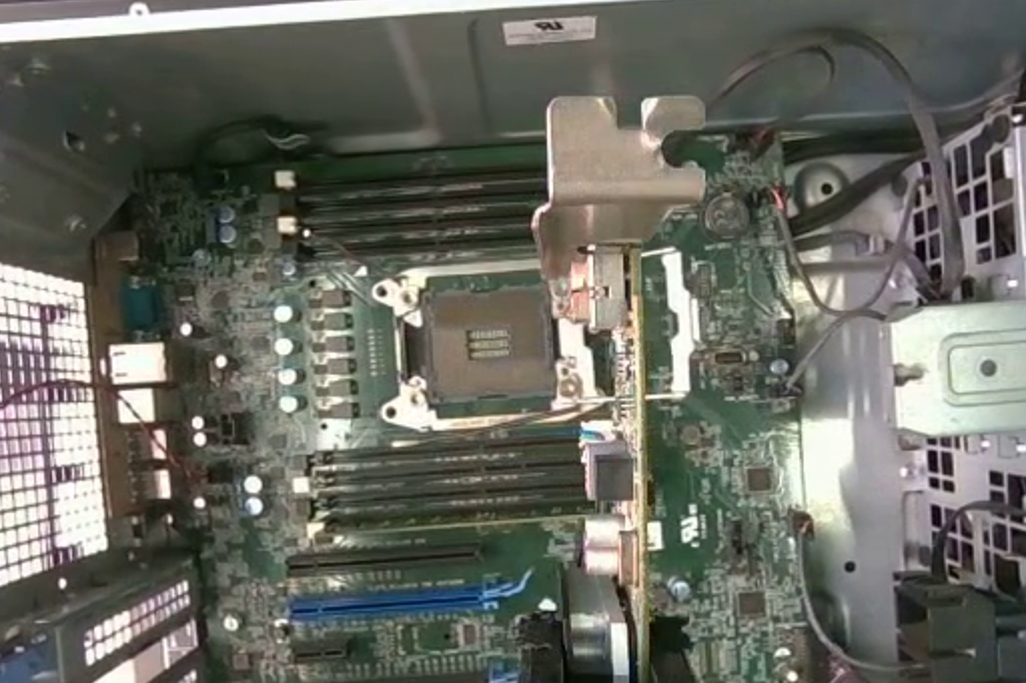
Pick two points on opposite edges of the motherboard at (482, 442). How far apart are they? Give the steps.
Real span ≈ 30.3 cm
Edges: (135, 468), (796, 420)
Span in pixels = √((796 - 135)² + (468 - 420)²) = 663 px
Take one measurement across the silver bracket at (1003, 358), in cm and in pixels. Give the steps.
Real span ≈ 4.7 cm
Edges: (1000, 303), (1009, 429)
Span in pixels = √((1009 - 1000)² + (429 - 303)²) = 126 px
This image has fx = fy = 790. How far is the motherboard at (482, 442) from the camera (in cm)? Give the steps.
Distance = focal length · real span / span in pixels = 790 · 30.3 / 663 = 36.1 cm
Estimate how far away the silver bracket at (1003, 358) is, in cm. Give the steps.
Distance = focal length · real span / span in pixels = 790 · 4.7 / 126 = 29.5 cm
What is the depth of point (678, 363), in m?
0.321
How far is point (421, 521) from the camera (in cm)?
36.4
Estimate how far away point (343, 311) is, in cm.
36.3
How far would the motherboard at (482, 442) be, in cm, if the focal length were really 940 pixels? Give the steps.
Distance = focal length · real span / span in pixels = 940 · 30.3 / 663 = 43.0 cm
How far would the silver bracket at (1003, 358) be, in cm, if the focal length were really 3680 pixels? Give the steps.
Distance = focal length · real span / span in pixels = 3680 · 4.7 / 126 = 137.3 cm
